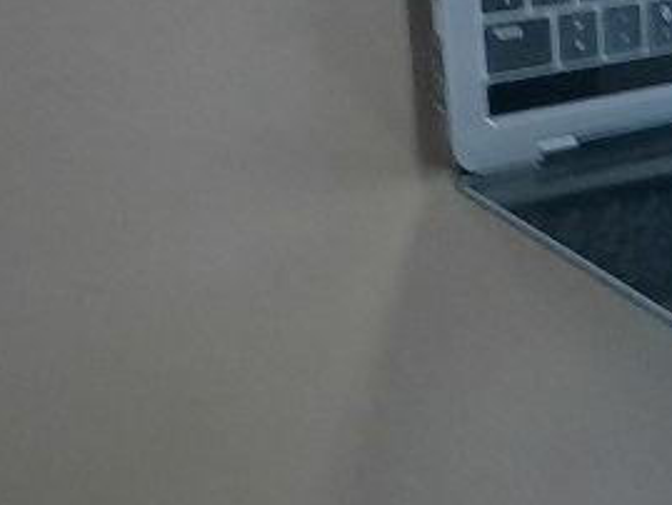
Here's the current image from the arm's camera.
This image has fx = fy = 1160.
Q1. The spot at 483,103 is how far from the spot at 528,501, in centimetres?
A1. The segment joining the spot at 528,501 and the spot at 483,103 has a length of 13.3 centimeters.

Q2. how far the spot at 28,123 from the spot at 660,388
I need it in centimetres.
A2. A straight line from the spot at 28,123 to the spot at 660,388 would be 24.1 centimeters long.

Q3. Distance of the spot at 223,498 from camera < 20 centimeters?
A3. no

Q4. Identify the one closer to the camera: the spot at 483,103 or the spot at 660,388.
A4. Of the spot at 483,103 and the spot at 660,388, nearest the camera position is the spot at 483,103.

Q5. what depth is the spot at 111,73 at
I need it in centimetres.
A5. Relative to the camera, the spot at 111,73 sits at a depth of 29.0 centimeters.

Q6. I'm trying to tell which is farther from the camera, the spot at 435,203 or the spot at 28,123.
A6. Out of the spot at 435,203 and the spot at 28,123, the one further from the camera is the spot at 435,203.

